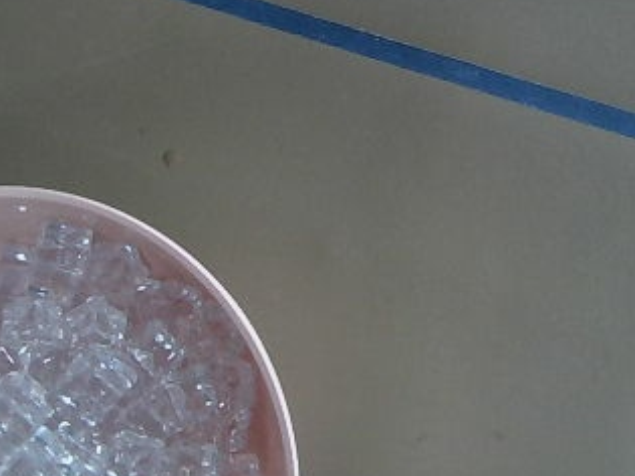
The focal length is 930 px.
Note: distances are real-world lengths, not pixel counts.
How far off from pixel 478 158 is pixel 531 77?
40 millimetres

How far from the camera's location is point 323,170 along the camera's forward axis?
398 mm

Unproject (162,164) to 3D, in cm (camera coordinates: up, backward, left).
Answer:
(3.2, -40.6, 6.8)

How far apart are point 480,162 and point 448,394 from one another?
0.321 ft

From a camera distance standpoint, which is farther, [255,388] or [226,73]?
[226,73]

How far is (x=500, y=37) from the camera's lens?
388 millimetres

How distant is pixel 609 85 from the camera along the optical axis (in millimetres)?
384

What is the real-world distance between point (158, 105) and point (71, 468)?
0.500 ft

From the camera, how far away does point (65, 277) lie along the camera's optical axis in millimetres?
368

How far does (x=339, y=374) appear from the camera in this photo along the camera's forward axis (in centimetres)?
40.2

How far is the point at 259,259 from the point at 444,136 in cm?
9.5

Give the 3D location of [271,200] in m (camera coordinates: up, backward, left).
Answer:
(0.016, -0.402, 0.020)

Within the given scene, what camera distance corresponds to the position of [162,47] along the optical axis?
40.3cm

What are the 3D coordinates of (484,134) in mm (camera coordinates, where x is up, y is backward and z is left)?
(44, -390, -71)

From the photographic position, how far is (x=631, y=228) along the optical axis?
0.386 metres

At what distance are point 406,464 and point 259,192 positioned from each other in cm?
13.0

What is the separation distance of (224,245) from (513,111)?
0.136 m

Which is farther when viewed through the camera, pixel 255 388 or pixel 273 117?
pixel 273 117

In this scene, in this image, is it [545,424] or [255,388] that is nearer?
[255,388]

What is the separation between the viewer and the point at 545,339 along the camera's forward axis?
392 millimetres

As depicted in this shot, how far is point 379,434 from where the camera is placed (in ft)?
1.315
